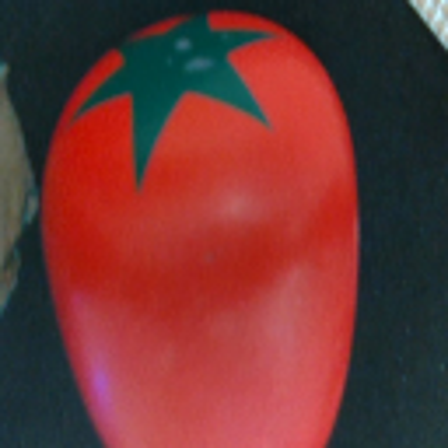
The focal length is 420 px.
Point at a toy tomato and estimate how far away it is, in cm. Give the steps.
Position in the image: (201, 236)
Edges: (43, 229), (355, 229)
Size in pixels = 355 - 43 = 312 px
Actual size ≈ 4.6 cm
Depth = focal length · actual size / size in pixels = 420 · 4.6 / 312 = 6.2 cm
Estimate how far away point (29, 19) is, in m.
0.073
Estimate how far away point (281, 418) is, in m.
0.063
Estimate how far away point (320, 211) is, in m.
0.061
